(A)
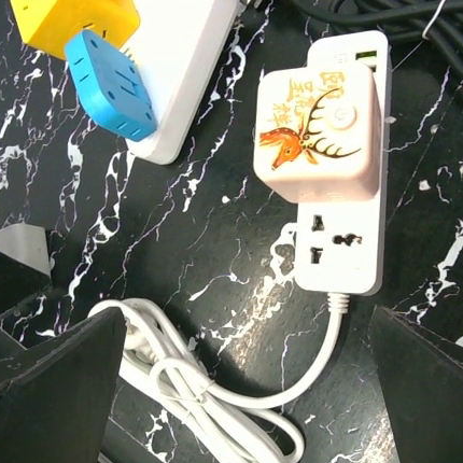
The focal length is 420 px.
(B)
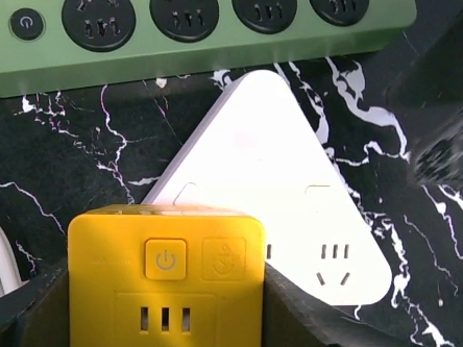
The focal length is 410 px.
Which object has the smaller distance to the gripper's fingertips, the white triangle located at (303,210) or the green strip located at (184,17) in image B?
the white triangle
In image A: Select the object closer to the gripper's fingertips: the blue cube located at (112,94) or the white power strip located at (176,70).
the blue cube
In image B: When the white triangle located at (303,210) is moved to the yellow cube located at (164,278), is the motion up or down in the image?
down
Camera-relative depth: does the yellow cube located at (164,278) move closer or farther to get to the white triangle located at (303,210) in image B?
farther
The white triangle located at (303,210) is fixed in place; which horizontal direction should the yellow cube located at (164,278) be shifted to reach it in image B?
right
